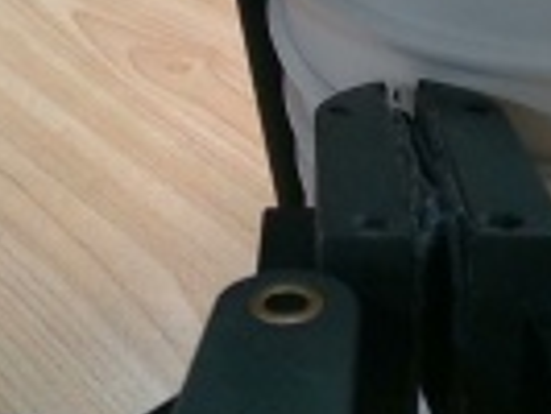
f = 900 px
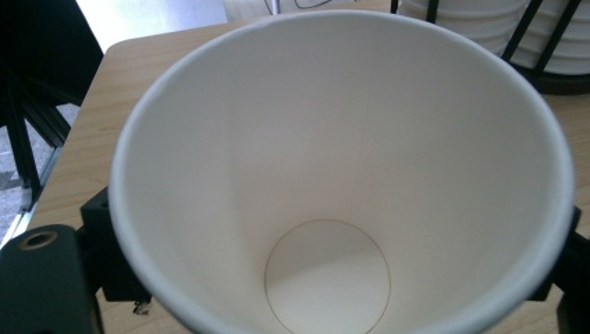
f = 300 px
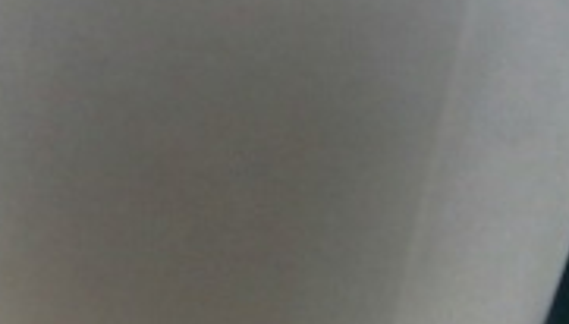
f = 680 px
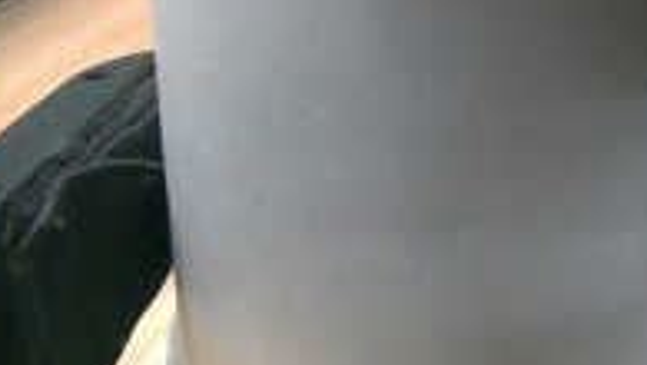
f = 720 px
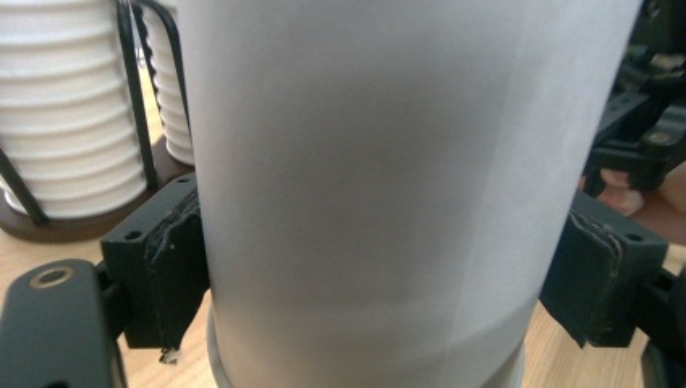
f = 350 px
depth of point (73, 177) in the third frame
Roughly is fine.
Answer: roughly 5 cm
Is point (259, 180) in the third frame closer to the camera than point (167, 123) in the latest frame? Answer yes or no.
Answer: yes
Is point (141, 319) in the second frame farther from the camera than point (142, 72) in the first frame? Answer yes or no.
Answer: no
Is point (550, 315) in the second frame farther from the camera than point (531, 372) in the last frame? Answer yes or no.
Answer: no
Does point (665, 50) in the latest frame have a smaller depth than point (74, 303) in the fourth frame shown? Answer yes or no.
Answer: no
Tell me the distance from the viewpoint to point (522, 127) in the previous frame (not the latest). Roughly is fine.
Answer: roughly 5 cm
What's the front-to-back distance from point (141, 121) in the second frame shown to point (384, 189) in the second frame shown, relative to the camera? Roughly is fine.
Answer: roughly 5 cm
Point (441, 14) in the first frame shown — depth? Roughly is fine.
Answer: roughly 9 cm
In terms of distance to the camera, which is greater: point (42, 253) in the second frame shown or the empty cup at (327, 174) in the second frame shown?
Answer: the empty cup at (327, 174) in the second frame shown
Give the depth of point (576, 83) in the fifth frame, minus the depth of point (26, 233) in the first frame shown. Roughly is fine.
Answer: -22 cm
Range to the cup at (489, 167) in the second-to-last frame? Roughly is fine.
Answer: roughly 5 cm
